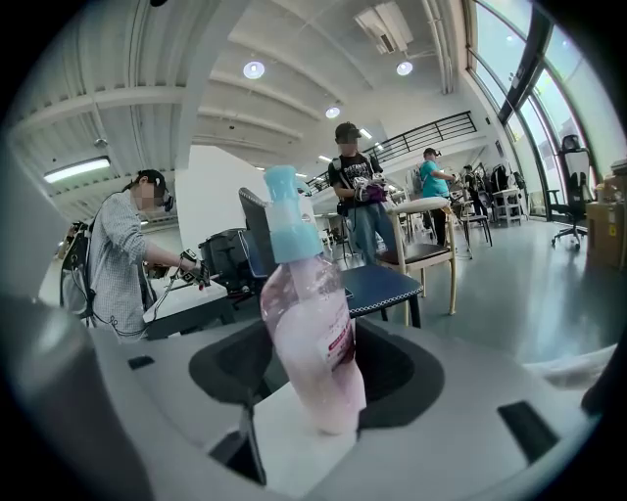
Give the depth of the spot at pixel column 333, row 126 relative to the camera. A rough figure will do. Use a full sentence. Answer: The estimated depth of the spot at pixel column 333, row 126 from the camera is 549 cm.
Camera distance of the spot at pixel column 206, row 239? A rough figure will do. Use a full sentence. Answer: The spot at pixel column 206, row 239 is at a depth of 226 cm.
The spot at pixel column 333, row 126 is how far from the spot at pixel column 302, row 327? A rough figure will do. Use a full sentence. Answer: The distance from the spot at pixel column 302, row 327 to the spot at pixel column 333, row 126 is 778 cm.
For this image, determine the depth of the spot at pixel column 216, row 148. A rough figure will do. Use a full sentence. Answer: The camera is separated from the spot at pixel column 216, row 148 by 292 cm.
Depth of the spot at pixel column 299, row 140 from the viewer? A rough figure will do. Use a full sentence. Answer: The camera is separated from the spot at pixel column 299, row 140 by 624 cm.
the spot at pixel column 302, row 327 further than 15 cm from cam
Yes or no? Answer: No.
